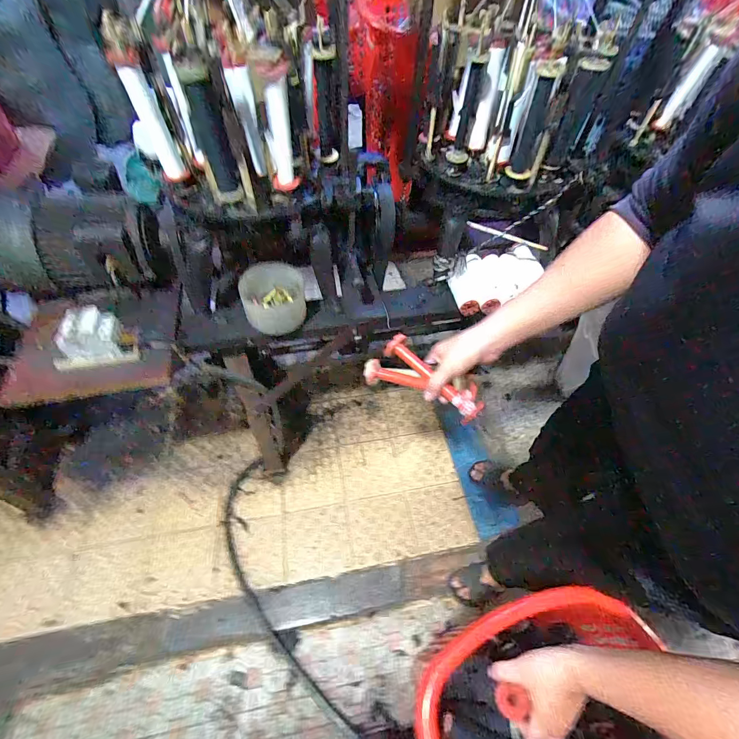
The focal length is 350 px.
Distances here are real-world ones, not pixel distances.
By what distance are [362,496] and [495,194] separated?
0.93 meters

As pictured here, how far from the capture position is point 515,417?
1347mm

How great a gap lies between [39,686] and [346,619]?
74.8 cm

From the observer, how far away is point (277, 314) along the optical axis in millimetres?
661

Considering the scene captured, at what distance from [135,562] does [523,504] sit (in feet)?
3.82

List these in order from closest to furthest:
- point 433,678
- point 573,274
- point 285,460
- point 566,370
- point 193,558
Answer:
point 573,274 < point 433,678 < point 193,558 < point 285,460 < point 566,370

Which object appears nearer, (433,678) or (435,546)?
(433,678)

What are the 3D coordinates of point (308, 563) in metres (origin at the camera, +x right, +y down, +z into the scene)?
(-0.179, 0.567, 1.029)

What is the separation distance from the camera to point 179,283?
705 mm

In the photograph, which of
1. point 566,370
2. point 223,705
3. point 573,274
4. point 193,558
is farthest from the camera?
point 566,370

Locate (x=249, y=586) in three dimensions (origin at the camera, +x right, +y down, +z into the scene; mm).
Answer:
(-338, 611, 991)

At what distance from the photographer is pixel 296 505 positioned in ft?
3.65

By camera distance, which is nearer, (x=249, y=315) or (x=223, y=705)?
(x=249, y=315)

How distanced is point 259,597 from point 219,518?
25.7cm

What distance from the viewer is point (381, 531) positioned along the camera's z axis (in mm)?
1091

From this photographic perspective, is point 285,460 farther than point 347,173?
Yes

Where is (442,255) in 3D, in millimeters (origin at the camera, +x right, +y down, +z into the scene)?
(152, -238, 733)

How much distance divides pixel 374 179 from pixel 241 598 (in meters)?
1.12

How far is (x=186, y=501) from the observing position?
3.621ft

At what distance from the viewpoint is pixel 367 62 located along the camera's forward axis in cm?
77.3

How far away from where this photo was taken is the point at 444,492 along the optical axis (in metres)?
1.17

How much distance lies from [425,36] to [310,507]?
1221 millimetres

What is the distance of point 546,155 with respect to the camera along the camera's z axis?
0.62 metres
